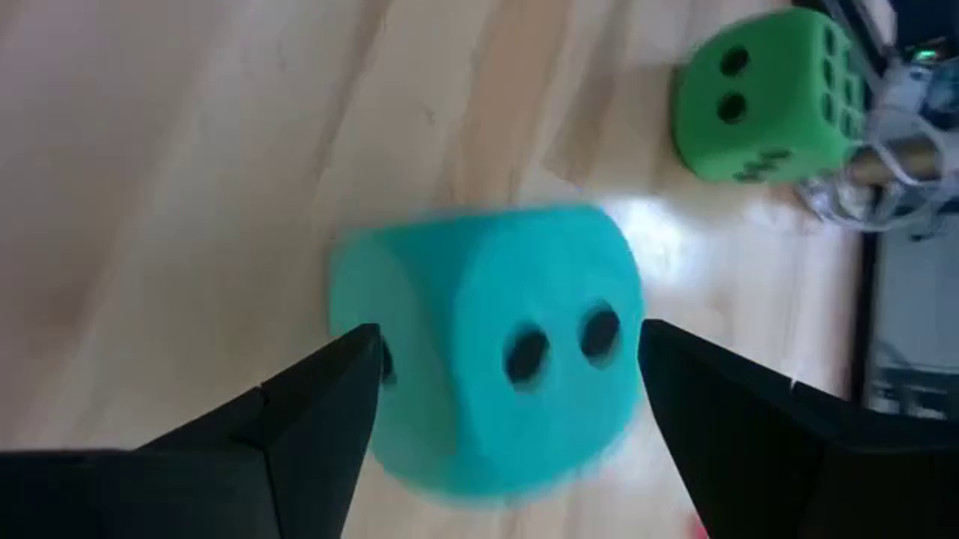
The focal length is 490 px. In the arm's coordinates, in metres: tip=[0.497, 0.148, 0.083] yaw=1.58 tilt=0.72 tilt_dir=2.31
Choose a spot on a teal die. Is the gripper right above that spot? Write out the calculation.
Teal die: pixel (487, 345)
Where the gripper would land: (482, 345)
Gap right in the image: about 0.002 m
Gap up in the image: about 0.000 m
Image right, in the arm's axes = (cos(yaw), sin(yaw)) = (cos(1.58), sin(1.58)) = (-0.009, 1.000)
Image up, in the arm's axes = (-sin(yaw), cos(yaw)) = (-1.000, -0.009)
Move = gap right * image right + gap up * image up = 0.002 * (-0.009, 1.000) + 0.000 * (-1.000, -0.009) = (0.000, 0.002) m
Goal = tip + move = (0.497, 0.148) + (0.000, 0.002) = (0.497, 0.150) m
Distance to move = sqrt(0.000^2 + 0.002^2) = 0.002 m
Lined up (within 0.02 m)? 0.002 < 0.02, so yes
